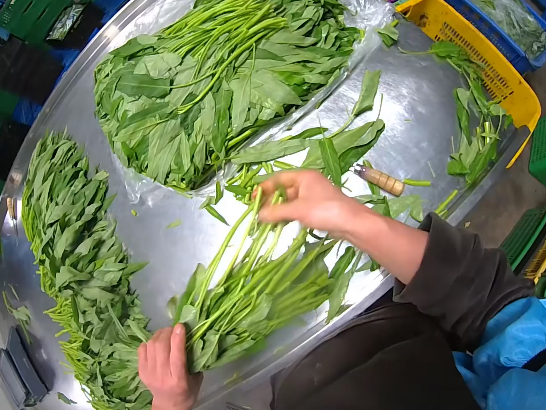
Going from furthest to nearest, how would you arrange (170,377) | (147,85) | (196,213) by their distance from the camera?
(196,213) > (147,85) > (170,377)

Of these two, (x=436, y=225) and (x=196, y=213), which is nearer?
(x=436, y=225)

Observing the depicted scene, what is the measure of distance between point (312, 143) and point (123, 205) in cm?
45.7

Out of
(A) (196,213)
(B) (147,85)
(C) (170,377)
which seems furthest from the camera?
(A) (196,213)

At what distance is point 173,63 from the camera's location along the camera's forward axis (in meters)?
0.433

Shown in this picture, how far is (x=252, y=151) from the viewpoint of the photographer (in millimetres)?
506

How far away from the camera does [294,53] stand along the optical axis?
492 millimetres

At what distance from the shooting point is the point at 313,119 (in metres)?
0.523

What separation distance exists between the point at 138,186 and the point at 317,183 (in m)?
0.402

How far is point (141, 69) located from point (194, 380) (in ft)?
1.691

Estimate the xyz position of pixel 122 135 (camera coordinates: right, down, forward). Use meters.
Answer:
(-0.272, -0.128, 0.434)

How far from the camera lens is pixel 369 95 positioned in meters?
0.478

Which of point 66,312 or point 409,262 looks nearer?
point 409,262

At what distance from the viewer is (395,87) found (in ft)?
1.605

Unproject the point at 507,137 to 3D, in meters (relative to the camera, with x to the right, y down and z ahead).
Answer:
(0.514, -0.161, 0.430)

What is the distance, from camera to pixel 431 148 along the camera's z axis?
464 millimetres

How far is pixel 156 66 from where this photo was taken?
431 millimetres

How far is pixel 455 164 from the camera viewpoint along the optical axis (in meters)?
0.437

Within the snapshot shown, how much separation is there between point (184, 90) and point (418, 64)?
0.483 m

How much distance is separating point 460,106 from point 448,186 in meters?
0.174

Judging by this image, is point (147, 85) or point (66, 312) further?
point (66, 312)

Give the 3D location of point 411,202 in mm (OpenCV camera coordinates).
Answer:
(254, -8, 463)

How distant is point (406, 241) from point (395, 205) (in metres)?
0.218
